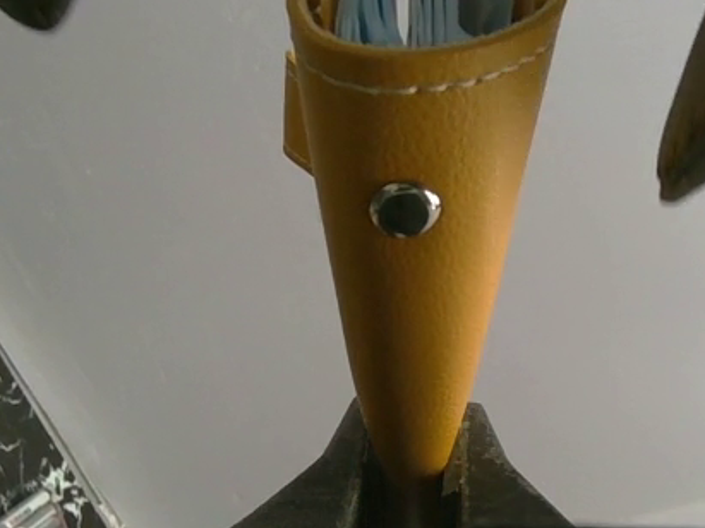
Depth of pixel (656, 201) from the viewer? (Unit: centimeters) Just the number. 66
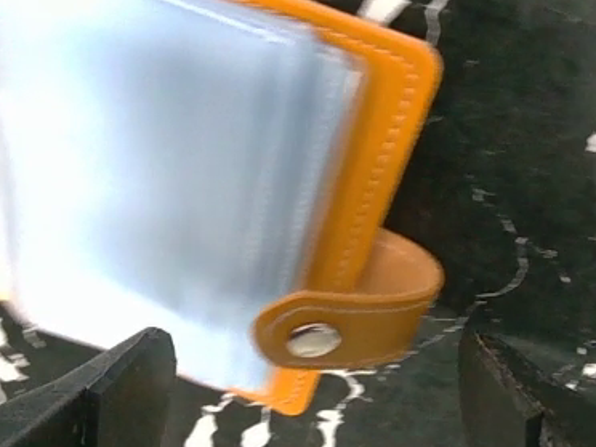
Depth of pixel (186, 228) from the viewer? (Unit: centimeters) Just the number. 15
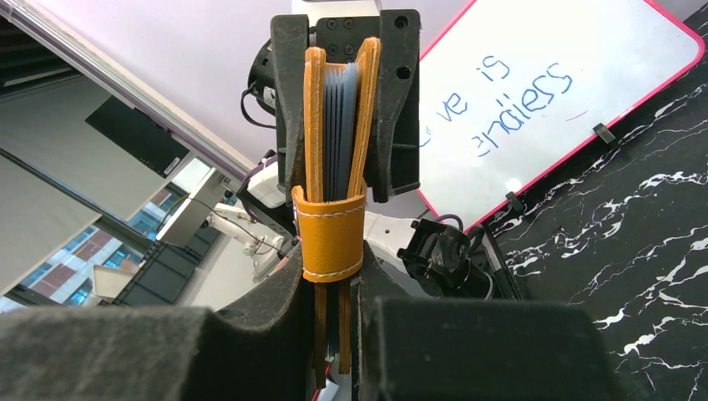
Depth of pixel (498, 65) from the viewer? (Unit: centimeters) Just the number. 58
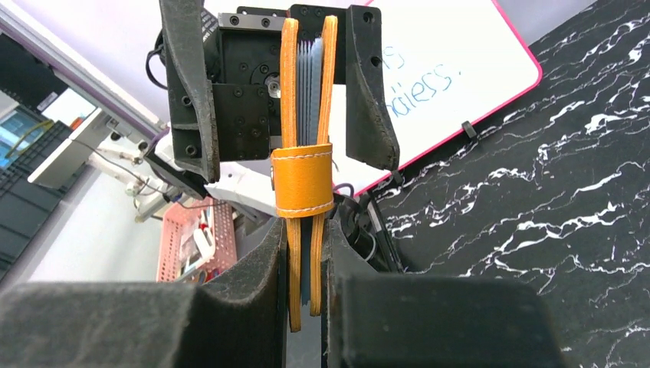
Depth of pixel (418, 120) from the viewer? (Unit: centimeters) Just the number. 62
